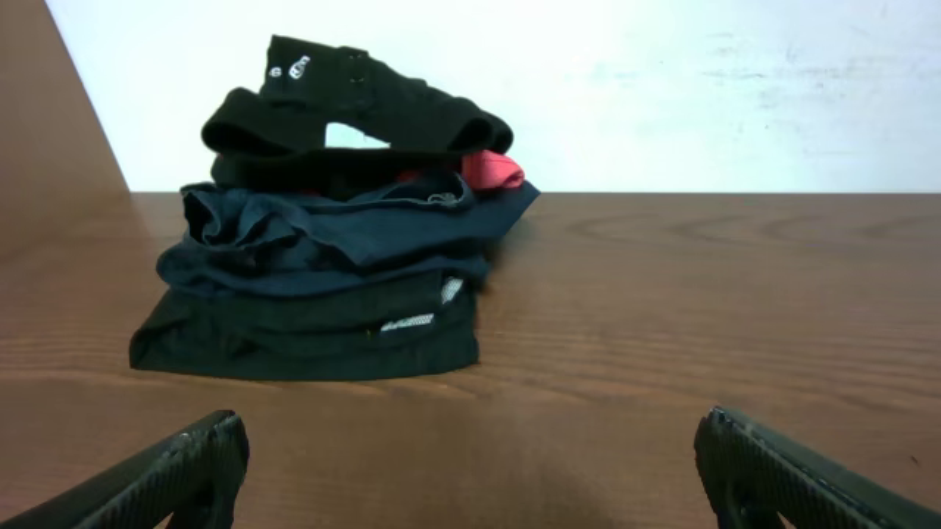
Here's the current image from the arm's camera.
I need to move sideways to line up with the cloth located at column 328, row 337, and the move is 108 mm left.
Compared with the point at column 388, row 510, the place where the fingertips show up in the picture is higher.
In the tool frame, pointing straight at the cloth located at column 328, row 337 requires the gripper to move down.
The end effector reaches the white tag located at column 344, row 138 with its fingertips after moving 96 mm left, 1 mm up and 284 mm forward.
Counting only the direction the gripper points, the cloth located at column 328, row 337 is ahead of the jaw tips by 223 mm.
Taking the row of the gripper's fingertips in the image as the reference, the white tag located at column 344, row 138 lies above it.
